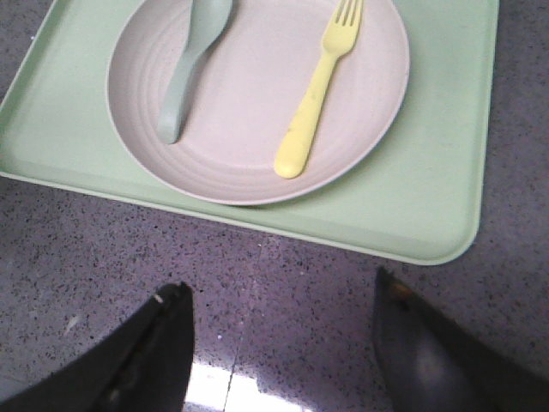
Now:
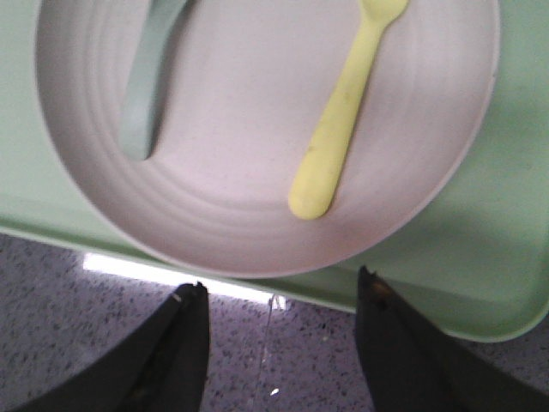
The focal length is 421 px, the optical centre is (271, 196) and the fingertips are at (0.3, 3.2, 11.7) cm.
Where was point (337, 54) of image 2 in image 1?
[307, 75]
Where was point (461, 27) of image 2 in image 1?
[388, 54]
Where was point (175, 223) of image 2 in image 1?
[192, 182]
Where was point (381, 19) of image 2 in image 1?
[334, 52]
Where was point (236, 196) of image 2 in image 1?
[237, 166]
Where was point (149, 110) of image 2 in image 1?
[179, 112]
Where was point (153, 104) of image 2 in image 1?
[181, 108]
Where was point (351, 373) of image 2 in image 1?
[322, 301]
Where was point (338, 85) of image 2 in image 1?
[307, 91]
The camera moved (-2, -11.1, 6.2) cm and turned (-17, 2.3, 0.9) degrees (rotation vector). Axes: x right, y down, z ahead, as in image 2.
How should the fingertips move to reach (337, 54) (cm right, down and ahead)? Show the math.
In image 1: (307, 75)
Lens distortion: small
Without the rotation = (307, 75) rotated by (17, -2.3, -0.9) degrees = (291, -78)
Disparity in y = -78 - 54 = -132 px
Pixels from centre = -78 - 196 = -274 px
Depth = (focal length · move down - pixels from centre · move ahead) / disparity = (421 · (-11.1) - (-274) · 6.2) / (-132) = (-4673.1 - (-1698.8)) / (-132) = -2974.3 / (-132) = 22.5 cm
Right of the camera = (x - centre x) · depth / focal length = (337 - 271) · 22.5 / 421 = 3.5 cm
Down from the camera = (y - centre y) · depth / focal length = (54 - 196) · 22.5 / 421 = -7.6 cm
Offset = (right, down, depth) - fingertips = (3.5, -7.6, 22.5) - (0.3, 3.2, 11.7) = (3.2, -10.8, 10.8) cm
Would closing now pinch that exact spot? no
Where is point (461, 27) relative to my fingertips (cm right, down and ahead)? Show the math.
In image 1: (388, 54)
Lens distortion: small
Without the rotation = (388, 54) rotated by (17, -2.3, -0.9) degrees = (384, -105)
Disparity in y = -105 - 27 = -132 px
Pixels from centre = -105 - 196 = -301 px
Depth = (focal length · move down - pixels from centre · move ahead) / disparity = (421 · (-11.1) - (-301) · 6.2) / (-132) = (-4673.1 - (-1866.2)) / (-132) = -2806.9 / (-132) = 21.3 cm
Right of the camera = (x - centre x) · depth / focal length = (461 - 271) · 21.3 / 421 = 9.6 cm
Down from the camera = (y - centre y) · depth / focal length = (27 - 196) · 21.3 / 421 = -8.6 cm
Offset = (right, down, depth) - fingertips = (9.6, -8.6, 21.3) - (0.3, 3.2, 11.7) = (9.3, -11.8, 9.6) cm
Would closing now pinch that exact spot? no
